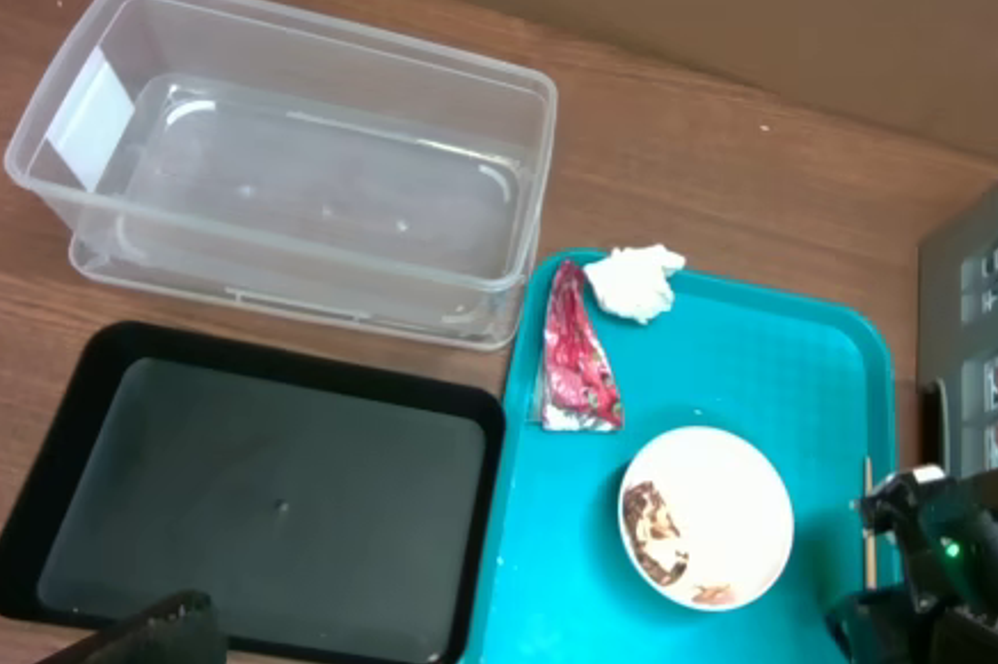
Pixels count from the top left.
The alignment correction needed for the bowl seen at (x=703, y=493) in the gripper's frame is 86mm right and 237mm down.
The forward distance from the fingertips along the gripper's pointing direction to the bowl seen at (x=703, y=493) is 361mm.
